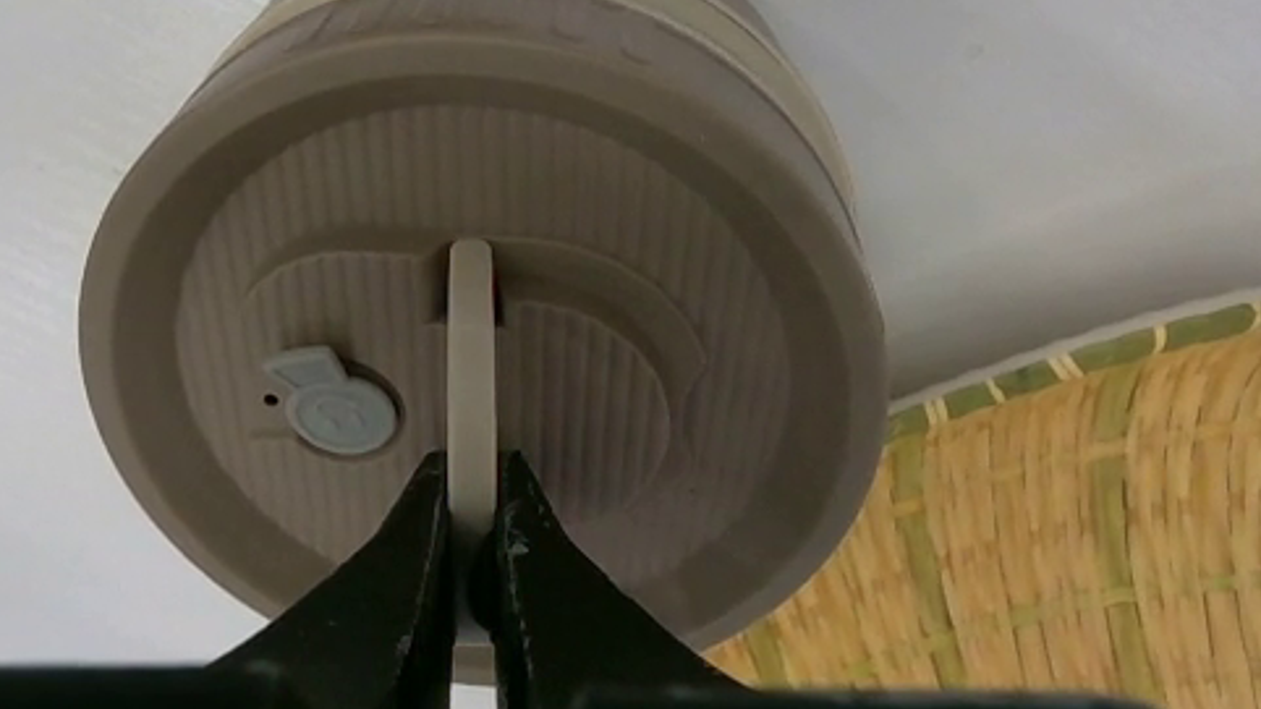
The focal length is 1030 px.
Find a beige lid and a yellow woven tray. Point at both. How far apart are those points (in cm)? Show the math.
Beige lid: at (529, 74), depth ≈ 12.0 cm
Yellow woven tray: at (1100, 519), depth ≈ 24.5 cm
Offset across the image ≈ 16.1 cm
Depth offset = 24.5 − 12.0 = 12.5 cm
Straight-line distance = √(offset across the image² + depth offset²) = √(16.1² + 12.5²) = 20.4 cm
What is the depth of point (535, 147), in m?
0.128
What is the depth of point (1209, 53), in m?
0.185
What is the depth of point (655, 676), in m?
0.075
